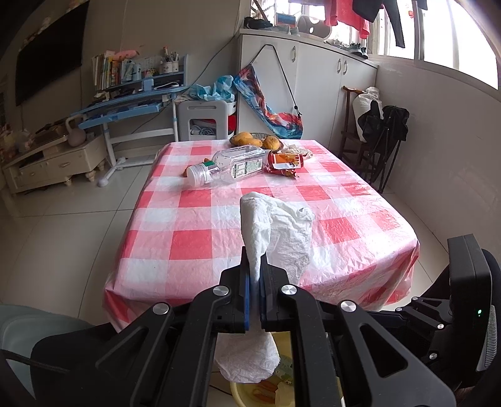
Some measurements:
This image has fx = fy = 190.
Suppose both were swapped for identical balls at the same spots. Which ball would appear larger, the white tissue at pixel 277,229 or the plastic bottle at pixel 234,164? -> the white tissue
Compared with the white tissue, does the plastic bottle at pixel 234,164 have more room between it and the photo's bottom edge? -> yes
